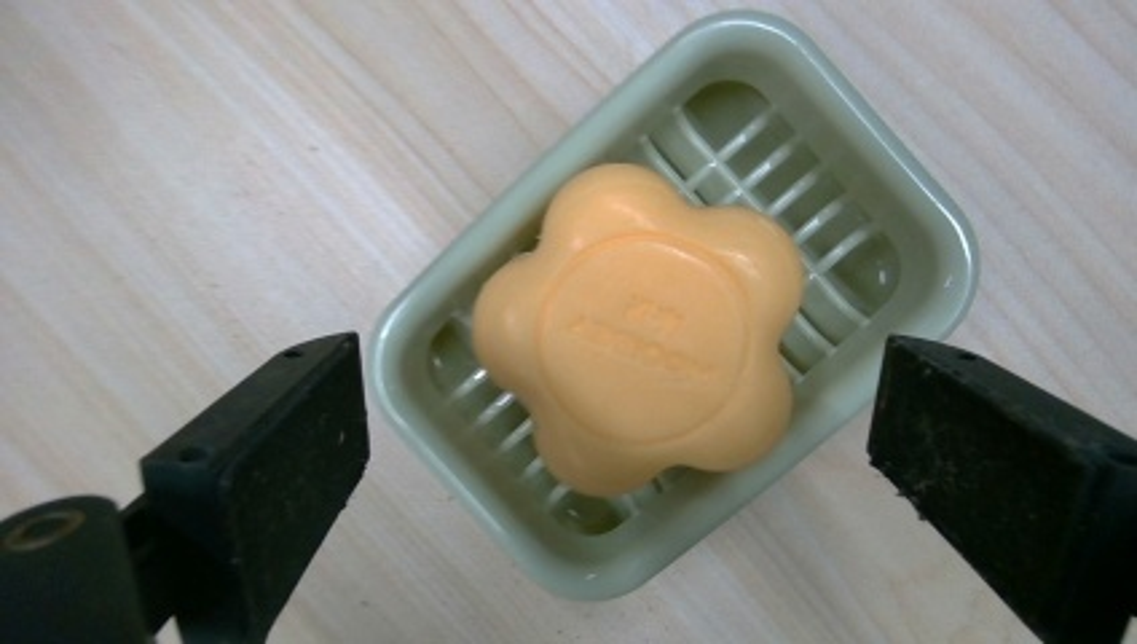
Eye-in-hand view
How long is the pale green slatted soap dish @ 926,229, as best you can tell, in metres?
0.121 m.
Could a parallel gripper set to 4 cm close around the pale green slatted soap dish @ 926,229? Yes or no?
No.
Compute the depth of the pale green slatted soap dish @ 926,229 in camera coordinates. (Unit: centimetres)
12.3 cm.
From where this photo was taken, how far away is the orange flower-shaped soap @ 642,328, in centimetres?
10.4 cm.
